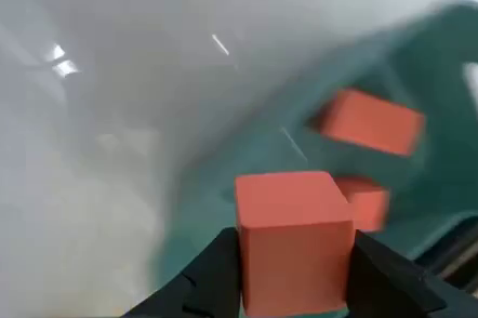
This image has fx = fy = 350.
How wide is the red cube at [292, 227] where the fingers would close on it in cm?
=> 2.8
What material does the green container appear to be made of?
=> It appears to be plastic.
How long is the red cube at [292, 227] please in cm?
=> 4.2
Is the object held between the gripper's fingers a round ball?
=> No, it is block-shaped.
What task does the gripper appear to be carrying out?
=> Picking or placing blocks at a container.
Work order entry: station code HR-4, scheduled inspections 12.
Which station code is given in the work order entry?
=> HR-4
